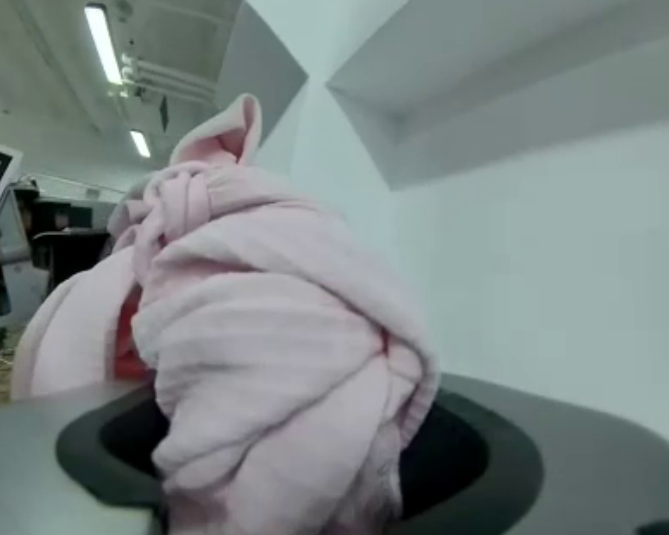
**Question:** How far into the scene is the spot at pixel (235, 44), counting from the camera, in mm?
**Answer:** Looks like 397 millimetres.

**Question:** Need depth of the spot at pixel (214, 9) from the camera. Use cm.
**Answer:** About 135.7 centimetres.

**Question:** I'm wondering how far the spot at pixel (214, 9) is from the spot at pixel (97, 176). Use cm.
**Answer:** Around 382.3 centimetres, point to point.

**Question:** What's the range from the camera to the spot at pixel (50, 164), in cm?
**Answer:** Somewhere near 262.6 centimetres.

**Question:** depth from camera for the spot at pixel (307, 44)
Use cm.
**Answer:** Somewhere near 36.0 centimetres.

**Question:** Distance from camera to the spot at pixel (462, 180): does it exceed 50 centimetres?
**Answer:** No

